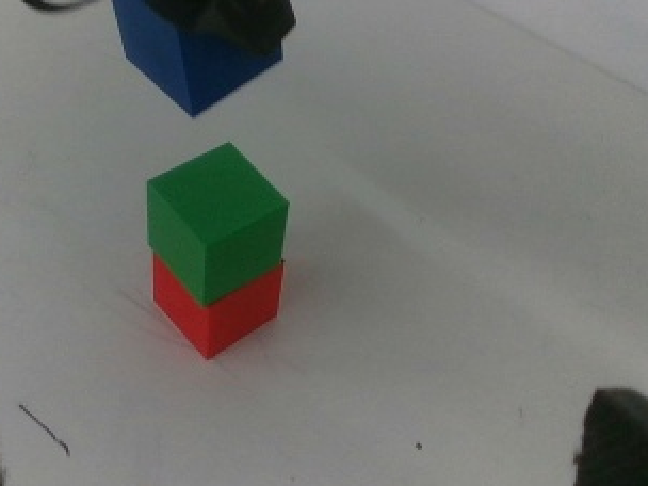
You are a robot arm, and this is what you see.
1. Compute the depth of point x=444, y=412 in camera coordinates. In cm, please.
51.8 cm
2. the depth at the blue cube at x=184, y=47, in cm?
35.3 cm
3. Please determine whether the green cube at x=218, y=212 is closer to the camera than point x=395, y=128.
yep
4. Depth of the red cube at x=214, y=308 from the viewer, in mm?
483 mm
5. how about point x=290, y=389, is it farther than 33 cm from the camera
yep
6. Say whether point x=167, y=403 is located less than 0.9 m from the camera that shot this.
yep
